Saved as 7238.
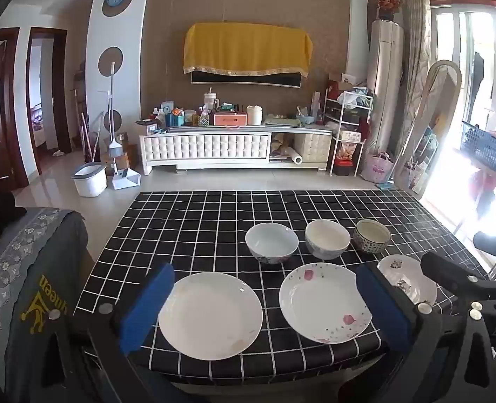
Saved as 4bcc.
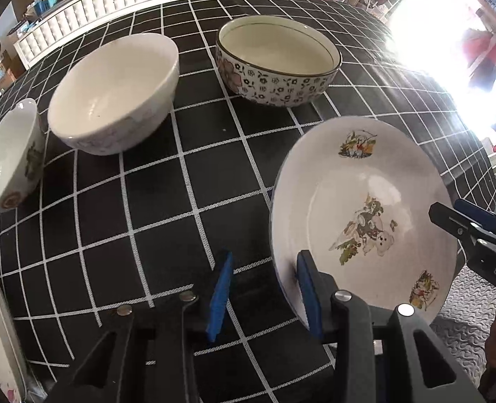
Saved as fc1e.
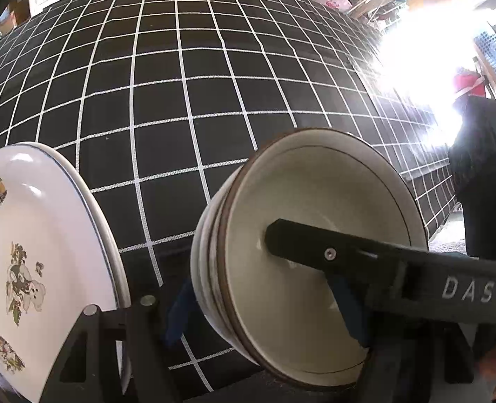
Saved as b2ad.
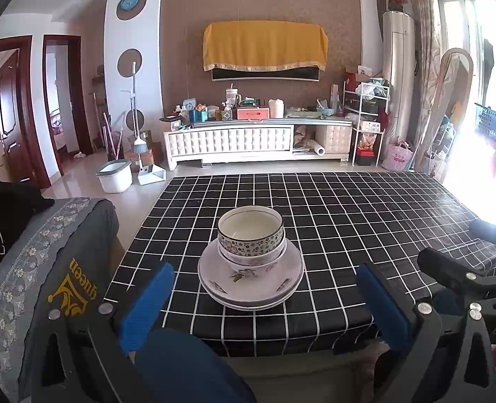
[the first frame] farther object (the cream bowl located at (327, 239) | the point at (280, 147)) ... The point at (280, 147)
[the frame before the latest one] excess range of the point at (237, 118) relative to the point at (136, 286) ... 0.05 m
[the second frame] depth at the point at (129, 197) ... 0.15 m
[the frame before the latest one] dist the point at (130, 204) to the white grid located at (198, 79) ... 0.12 m
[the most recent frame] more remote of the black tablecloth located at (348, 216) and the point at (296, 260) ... The black tablecloth located at (348, 216)
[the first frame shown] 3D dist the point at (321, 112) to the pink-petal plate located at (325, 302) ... 2.08 m
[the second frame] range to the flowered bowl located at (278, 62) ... 0.17 m
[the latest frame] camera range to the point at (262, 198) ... 0.63 m
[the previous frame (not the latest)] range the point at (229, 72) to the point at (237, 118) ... 0.06 m
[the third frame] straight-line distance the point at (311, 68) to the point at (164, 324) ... 0.29 m
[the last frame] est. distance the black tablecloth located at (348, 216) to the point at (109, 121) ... 2.38 m
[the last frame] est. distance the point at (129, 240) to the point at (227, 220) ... 1.04 m
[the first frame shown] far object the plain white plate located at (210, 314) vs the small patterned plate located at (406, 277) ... The small patterned plate
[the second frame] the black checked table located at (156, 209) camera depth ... 0.14 m
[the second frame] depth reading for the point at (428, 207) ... 0.15 m
